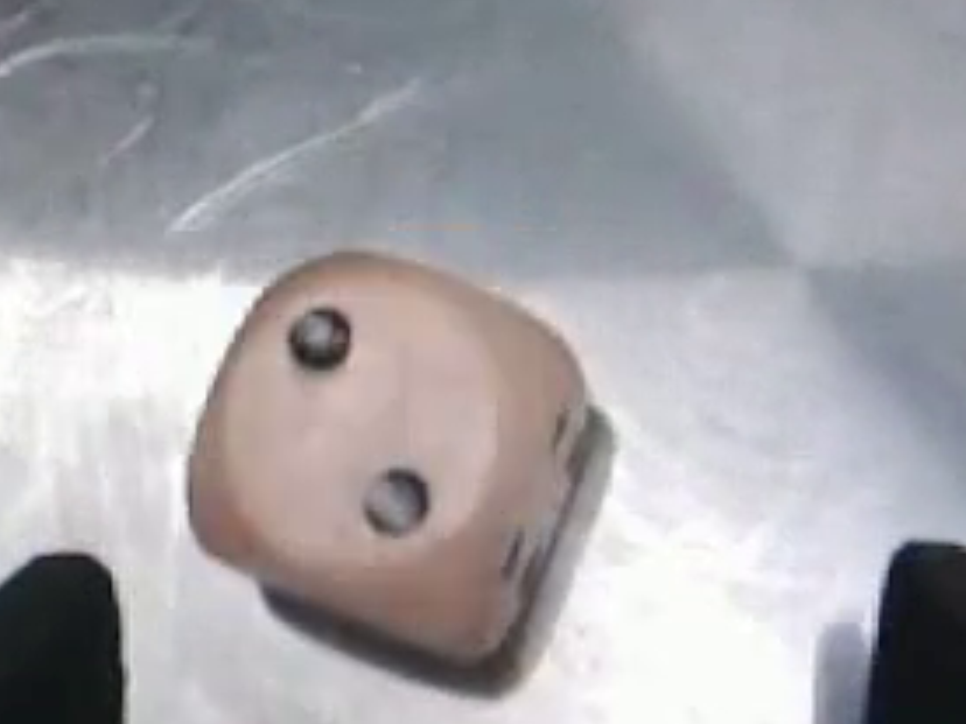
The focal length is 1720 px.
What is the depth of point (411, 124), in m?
0.185
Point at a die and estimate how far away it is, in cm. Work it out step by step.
Position in the image: (393, 428)
Edges: (218, 371), (559, 525)
Size in the image = √((559 - 218)² + (525 - 371)²) = 374 px
Actual size ≈ 3.3 cm
Distance from the camera = focal length × actual size / size in the image = 1720 × 3.3 / 374 = 15.2 cm
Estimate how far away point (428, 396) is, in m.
0.147
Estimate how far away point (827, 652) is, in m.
0.159
